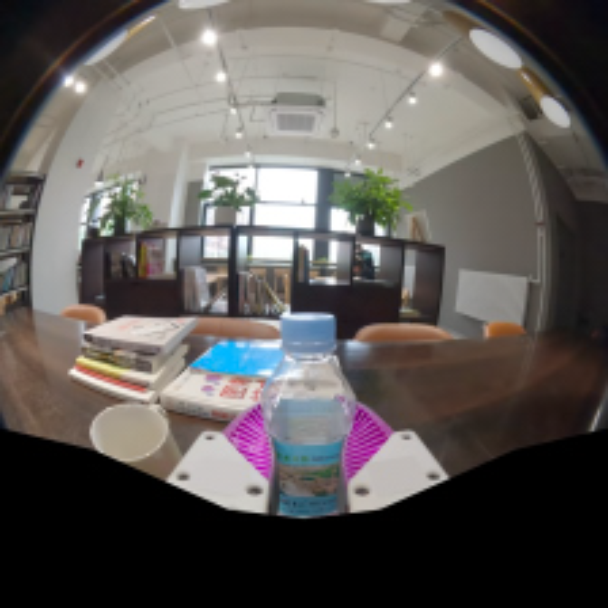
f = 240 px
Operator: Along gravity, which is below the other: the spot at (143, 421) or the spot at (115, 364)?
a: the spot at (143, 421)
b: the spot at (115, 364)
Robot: b
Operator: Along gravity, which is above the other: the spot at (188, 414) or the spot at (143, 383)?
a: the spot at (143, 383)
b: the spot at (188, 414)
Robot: a
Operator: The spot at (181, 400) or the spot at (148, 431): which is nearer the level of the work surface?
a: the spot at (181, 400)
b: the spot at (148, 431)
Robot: a
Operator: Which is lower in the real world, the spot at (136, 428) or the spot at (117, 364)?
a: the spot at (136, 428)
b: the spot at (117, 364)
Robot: b
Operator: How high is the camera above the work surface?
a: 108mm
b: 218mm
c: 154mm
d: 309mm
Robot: b
